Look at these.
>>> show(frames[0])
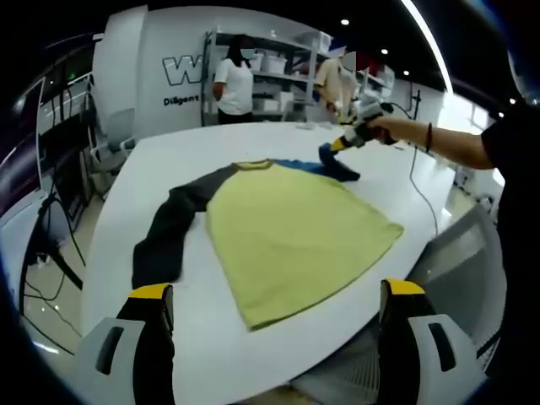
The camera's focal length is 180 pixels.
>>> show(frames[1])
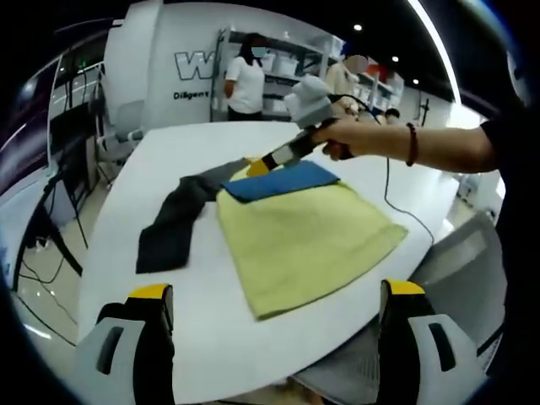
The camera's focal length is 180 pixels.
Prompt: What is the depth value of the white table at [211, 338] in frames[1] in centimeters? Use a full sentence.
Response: The white table at [211, 338] in frames[1] appears at a camera distance of 14.5 centimetres.

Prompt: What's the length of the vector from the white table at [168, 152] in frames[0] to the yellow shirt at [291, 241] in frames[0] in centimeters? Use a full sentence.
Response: The actual distance between the white table at [168, 152] in frames[0] and the yellow shirt at [291, 241] in frames[0] is close to 62.7 centimetres.

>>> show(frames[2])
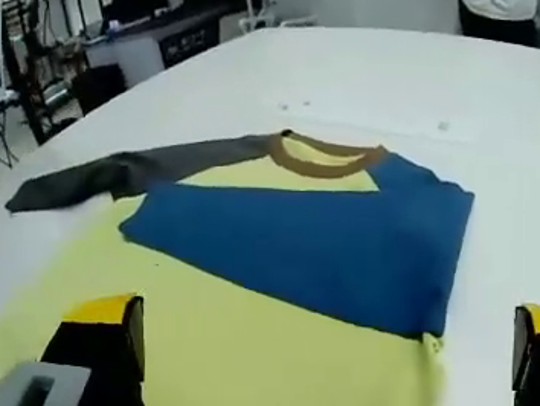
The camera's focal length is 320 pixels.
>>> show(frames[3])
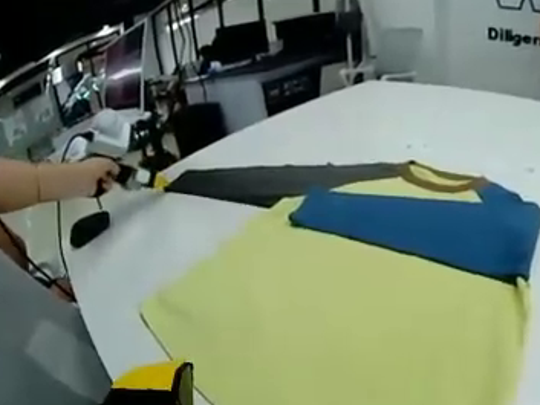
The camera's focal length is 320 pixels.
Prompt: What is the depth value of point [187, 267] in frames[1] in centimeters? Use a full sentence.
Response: Seen from the camera, point [187, 267] in frames[1] lies at a depth of 21.7 centimetres.

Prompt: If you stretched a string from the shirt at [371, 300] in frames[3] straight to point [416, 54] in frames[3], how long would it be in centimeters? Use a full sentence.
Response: Taking depth into account, the shirt at [371, 300] in frames[3] and point [416, 54] in frames[3] are 226.2 centimetres apart.

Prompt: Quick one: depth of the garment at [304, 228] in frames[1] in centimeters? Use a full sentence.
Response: The camera sees the garment at [304, 228] in frames[1] at a depth of 31.5 centimetres.

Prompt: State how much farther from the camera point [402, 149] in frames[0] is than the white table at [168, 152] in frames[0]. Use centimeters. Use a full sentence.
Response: Along the optical axis, point [402, 149] in frames[0] is offset behind the white table at [168, 152] in frames[0] by 53.0 centimetres.

